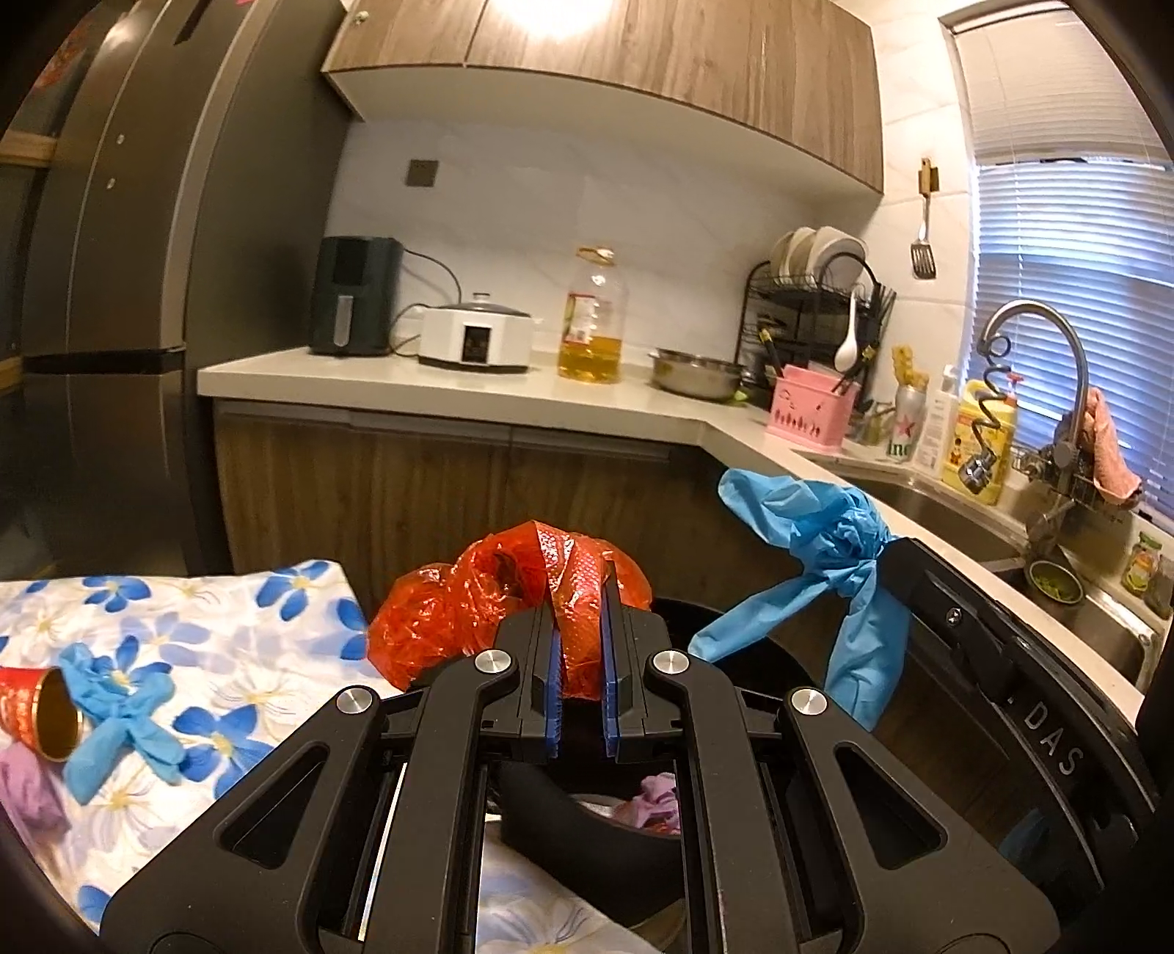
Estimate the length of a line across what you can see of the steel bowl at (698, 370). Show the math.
Physical span ≈ 23.3 cm
Edges: (652, 367), (738, 386)
Span in the image = √((738 - 652)² + (386 - 367)²) = 88 px
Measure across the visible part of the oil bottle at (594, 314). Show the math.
Physical span ≈ 14.9 cm
Edges: (564, 311), (624, 317)
Span in the image = √((624 - 564)² + (317 - 311)²) = 60 px
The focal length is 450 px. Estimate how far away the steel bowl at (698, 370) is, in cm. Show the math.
Depth = focal length · physical span / span in the image = 450 · 23.3 / 88 = 119.1 cm
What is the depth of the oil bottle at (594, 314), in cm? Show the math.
Depth = focal length · physical span / span in the image = 450 · 14.9 / 60 = 111.8 cm
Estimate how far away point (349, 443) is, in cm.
71.6
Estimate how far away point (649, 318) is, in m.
1.272
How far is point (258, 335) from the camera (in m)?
0.810
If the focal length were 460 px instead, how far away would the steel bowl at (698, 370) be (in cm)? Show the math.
Depth = focal length · physical span / span in the image = 460 · 23.3 / 88 = 121.8 cm
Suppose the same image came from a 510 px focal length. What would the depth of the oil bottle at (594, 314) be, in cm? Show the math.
Depth = focal length · physical span / span in the image = 510 · 14.9 / 60 = 126.7 cm
